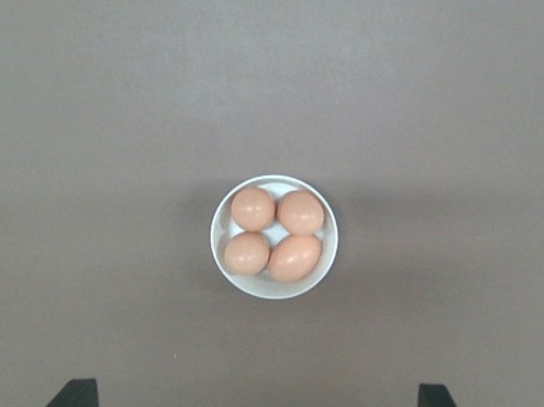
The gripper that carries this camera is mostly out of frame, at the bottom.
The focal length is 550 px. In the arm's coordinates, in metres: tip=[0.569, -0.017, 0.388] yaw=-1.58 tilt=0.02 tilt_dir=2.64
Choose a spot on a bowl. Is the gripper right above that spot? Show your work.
Bowl: at (274, 292)
Where the gripper would land: (287, 213)
Gap right in the picture ≈ -0.013 m
Gap up in the picture ≈ -0.079 m
Picture right, in the arm's axes = (cos(yaw), sin(yaw)) = (cos(-1.58), sin(-1.58)) = (-0.009, -1.000)
Picture up, in the arm's axes = (-sin(yaw), cos(yaw)) = (1.000, -0.009)
Move = gap right × picture right + gap up × picture up = -0.013 × (-0.009, -1.000) + (-0.079) × (1.000, -0.009) = (-0.079, 0.014) m
Target = tip + move = (0.569, -0.017) + (-0.079, 0.014) = (0.490, -0.003) m
Length of the move = √((-0.079)² + 0.014²) = 0.080 m
Lined up (within 0.02 m)? 0.080 ≥ 0.02, so no
